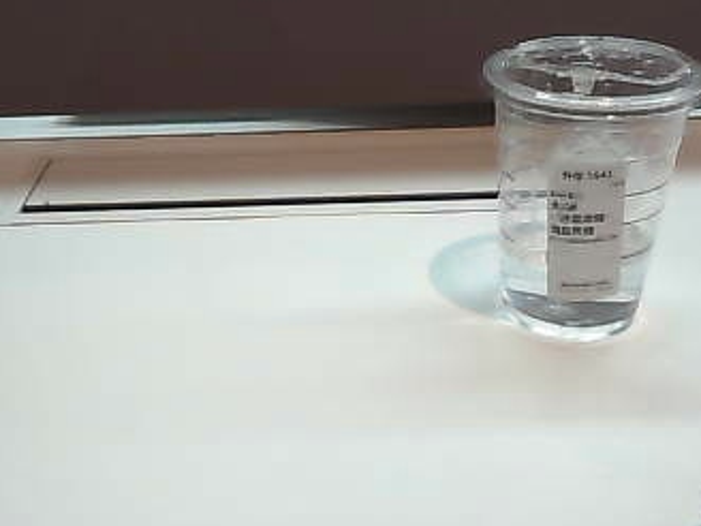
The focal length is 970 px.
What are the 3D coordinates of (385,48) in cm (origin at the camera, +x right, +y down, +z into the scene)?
(2.5, -15.5, 70.0)

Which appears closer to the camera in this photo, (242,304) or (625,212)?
(625,212)

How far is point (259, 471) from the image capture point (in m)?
0.383

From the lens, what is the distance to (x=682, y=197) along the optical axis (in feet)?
2.048

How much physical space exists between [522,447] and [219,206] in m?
0.288

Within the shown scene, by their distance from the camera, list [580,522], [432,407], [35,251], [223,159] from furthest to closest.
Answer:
[223,159], [35,251], [432,407], [580,522]

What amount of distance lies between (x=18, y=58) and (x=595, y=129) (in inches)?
17.74

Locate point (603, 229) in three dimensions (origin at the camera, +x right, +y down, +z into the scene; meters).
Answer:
(0.113, -0.015, 0.442)

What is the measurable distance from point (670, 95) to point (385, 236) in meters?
0.209

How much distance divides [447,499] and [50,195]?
0.374 m

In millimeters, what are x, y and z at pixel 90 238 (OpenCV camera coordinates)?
(-156, -15, 572)

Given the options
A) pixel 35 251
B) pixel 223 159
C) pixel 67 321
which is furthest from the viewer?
pixel 223 159

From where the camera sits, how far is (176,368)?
1.468ft

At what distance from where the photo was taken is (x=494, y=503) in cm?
36.8

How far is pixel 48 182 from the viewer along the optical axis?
649mm

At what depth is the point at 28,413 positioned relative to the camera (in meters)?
0.415

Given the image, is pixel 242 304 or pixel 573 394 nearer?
pixel 573 394

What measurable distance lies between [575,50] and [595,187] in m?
0.070

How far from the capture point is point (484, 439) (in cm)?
40.1

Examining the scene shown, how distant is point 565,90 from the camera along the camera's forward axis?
0.426 metres

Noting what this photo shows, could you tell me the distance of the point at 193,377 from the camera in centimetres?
44.0

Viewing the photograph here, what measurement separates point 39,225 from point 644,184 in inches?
14.02

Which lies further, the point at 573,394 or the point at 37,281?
the point at 37,281
